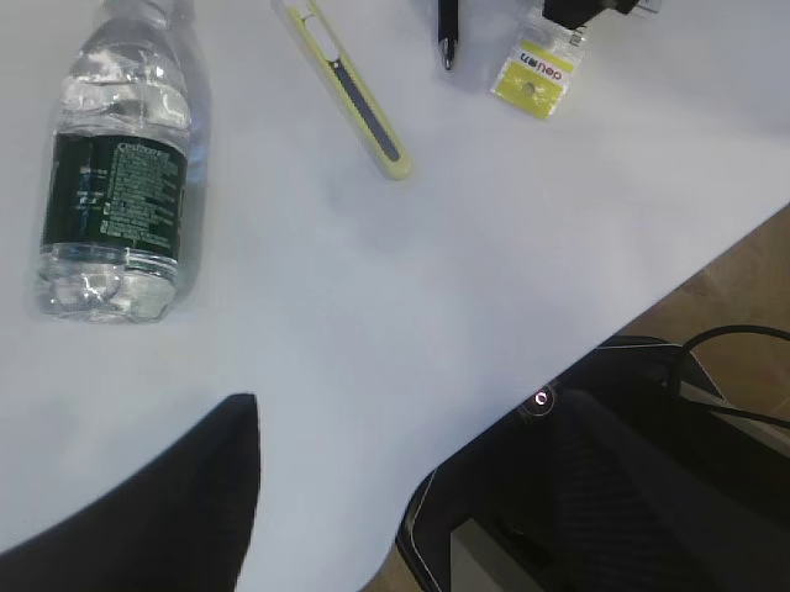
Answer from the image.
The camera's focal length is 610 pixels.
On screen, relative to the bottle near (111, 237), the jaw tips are lower.
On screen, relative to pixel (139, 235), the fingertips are lower.
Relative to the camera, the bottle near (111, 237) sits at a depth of 269 millimetres.
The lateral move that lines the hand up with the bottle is 128 millimetres to the left.
